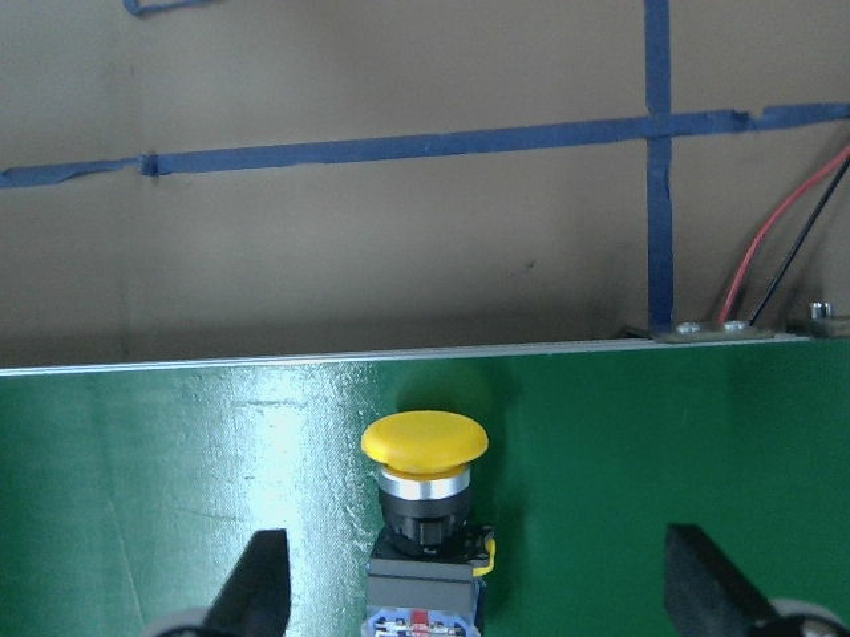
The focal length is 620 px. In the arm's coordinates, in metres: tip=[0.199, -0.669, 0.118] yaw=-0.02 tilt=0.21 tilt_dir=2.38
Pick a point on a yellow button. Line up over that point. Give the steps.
Yellow button: pixel (417, 443)
Where the gripper would land: (487, 489)
Gap right in the picture ≈ -0.020 m
Gap up in the picture ≈ 0.020 m
Picture right, in the arm's axes = (cos(yaw), sin(yaw)) = (cos(-0.02), sin(-0.02)) = (1.000, -0.020)
Picture up, in the arm's axes = (-sin(yaw), cos(yaw)) = (0.020, 1.000)
Move = gap right × picture right + gap up × picture up = -0.020 × (1.000, -0.020) + 0.020 × (0.020, 1.000) = (-0.020, 0.020) m
New position = tip + move = (0.199, -0.669) + (-0.020, 0.020) = (0.179, -0.649) m
Distance to move = √((-0.020)² + 0.020²) = 0.028 m
Lined up to begin with (within 0.02 m)? 0.028 ≥ 0.02, so no
